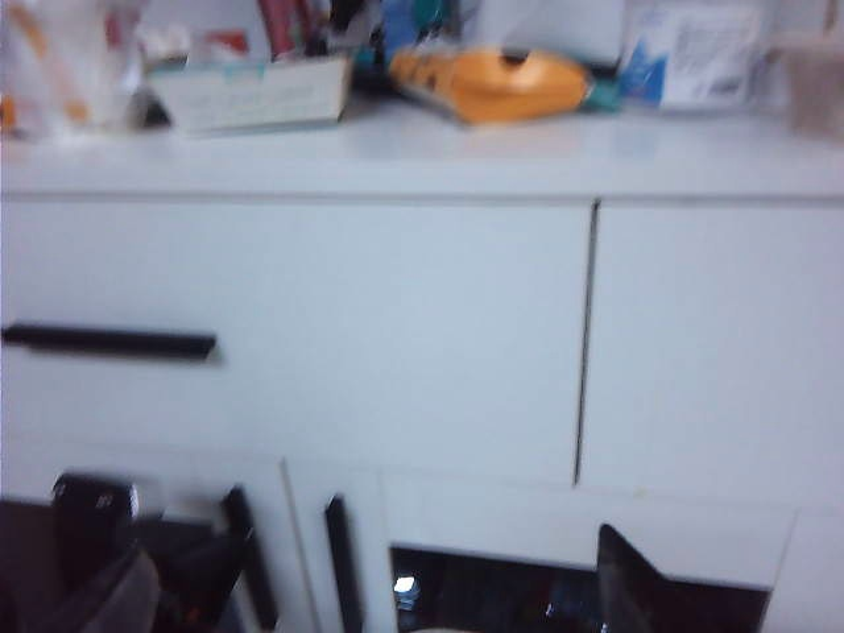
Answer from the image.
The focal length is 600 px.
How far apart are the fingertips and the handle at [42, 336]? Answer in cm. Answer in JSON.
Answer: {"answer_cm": 36.5}
